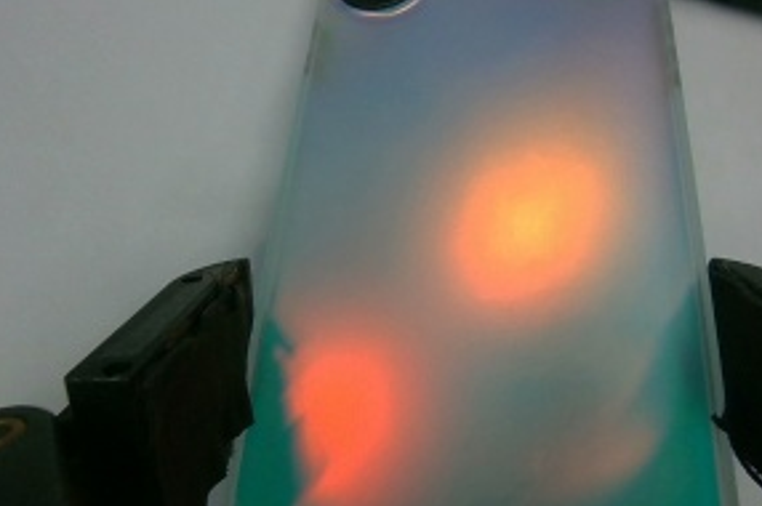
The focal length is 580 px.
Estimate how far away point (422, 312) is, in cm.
9.3
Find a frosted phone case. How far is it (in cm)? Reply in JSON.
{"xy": [480, 454], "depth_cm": 8.5}
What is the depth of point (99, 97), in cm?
14.7
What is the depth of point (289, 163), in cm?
10.7
